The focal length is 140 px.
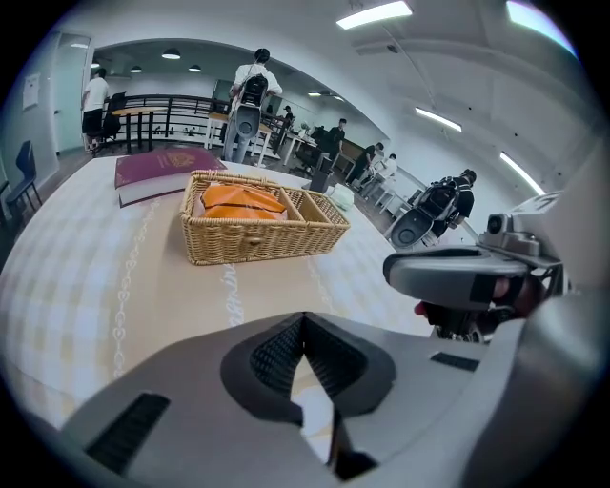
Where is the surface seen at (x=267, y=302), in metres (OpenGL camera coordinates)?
(-0.055, -0.089, -0.204)

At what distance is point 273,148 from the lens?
337.6 cm

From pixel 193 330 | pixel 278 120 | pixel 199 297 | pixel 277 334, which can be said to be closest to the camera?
pixel 277 334

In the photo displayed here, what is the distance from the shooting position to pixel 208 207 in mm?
181

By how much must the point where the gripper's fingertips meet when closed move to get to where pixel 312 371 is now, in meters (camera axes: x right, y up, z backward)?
(0.004, -0.125, -0.052)

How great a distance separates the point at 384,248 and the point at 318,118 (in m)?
6.037

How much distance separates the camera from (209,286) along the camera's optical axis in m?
0.181

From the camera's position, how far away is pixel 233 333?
0.067m

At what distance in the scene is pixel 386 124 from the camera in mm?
3629

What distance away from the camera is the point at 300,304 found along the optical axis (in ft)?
0.741

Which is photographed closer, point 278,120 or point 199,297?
point 199,297

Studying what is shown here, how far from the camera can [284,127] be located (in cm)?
291.6

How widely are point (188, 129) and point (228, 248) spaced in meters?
3.739

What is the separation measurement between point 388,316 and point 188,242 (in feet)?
1.363

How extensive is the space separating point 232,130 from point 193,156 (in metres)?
1.827

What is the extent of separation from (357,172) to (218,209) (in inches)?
189.98

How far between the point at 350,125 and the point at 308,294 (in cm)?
625.4

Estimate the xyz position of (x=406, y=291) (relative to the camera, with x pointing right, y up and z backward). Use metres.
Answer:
(0.073, -0.034, -0.087)

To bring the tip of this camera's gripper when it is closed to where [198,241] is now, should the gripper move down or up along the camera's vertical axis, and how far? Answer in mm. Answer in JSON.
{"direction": "up", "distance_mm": 56}

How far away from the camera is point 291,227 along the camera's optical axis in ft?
0.727

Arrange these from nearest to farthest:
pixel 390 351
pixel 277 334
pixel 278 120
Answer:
pixel 390 351 < pixel 277 334 < pixel 278 120

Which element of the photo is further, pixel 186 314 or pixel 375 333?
pixel 186 314

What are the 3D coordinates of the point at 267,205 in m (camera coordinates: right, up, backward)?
(-0.062, 0.065, -0.236)

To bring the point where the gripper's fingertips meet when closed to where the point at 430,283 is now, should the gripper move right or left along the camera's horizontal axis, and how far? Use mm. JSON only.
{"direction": "right", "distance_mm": 74}

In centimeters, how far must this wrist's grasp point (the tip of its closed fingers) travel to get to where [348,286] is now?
21.5

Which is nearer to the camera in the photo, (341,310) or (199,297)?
(199,297)

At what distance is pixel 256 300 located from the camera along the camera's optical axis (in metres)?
0.200
